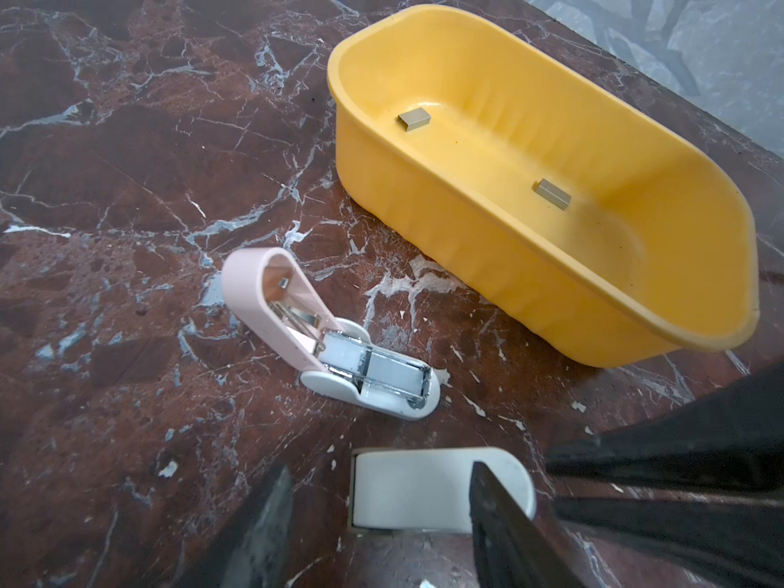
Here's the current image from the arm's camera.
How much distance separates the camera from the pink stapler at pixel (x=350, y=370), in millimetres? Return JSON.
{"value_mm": 145}
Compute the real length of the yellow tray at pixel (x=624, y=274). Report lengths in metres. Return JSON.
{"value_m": 0.238}
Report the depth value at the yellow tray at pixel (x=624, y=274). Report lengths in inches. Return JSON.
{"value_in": 9.5}
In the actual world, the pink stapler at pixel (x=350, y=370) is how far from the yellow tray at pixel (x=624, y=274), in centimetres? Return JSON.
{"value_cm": 21.8}
